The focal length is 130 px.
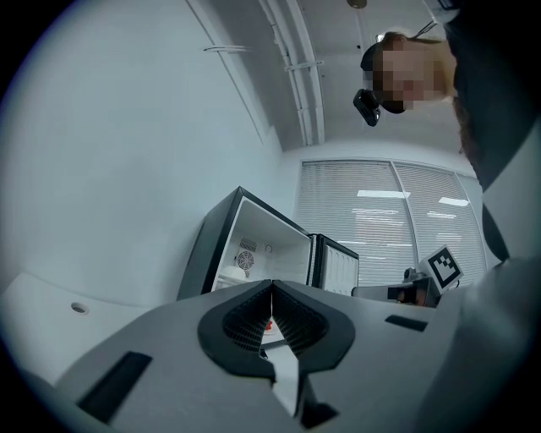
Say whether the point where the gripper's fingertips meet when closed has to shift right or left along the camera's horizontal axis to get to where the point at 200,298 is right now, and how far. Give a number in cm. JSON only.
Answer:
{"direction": "left", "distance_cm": 5.3}

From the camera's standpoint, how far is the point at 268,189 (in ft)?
4.07

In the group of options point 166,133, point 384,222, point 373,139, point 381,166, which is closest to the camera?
point 166,133

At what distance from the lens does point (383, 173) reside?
107.5 cm

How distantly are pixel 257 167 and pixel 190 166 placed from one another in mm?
633

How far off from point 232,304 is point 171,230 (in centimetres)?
54.2

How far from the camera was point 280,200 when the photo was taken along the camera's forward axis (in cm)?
132.0

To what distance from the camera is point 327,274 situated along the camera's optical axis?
0.49 meters

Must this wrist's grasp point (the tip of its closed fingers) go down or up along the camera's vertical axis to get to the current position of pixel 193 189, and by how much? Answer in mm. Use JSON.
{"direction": "up", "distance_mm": 185}

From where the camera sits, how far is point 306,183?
1359 mm

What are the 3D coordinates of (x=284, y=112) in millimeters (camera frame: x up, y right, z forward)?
(1568, 222, 1590)

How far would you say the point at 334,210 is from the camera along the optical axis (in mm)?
1135

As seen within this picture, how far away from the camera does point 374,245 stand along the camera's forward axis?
87.6 centimetres

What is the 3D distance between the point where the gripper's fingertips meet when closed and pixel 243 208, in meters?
0.33

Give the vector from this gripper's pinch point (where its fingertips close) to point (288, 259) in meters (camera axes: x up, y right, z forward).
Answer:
(-0.150, 0.084, 0.488)

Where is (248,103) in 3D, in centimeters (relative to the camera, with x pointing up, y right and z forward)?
(100.0, -18.1, 89.1)

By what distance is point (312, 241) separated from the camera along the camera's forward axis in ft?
1.84

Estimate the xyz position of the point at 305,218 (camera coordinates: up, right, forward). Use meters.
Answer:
(-0.011, 0.342, 1.187)

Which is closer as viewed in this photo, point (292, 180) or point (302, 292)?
point (302, 292)

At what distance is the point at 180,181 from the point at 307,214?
3.440 feet

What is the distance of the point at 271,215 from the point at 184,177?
1.427 ft

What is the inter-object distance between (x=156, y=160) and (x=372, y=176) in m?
1.72

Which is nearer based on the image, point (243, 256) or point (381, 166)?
point (243, 256)

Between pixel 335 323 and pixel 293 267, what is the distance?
0.55 metres

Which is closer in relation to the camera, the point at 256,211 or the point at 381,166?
the point at 256,211

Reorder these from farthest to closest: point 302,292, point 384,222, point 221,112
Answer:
point 384,222 → point 221,112 → point 302,292

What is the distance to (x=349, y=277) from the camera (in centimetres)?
60.0
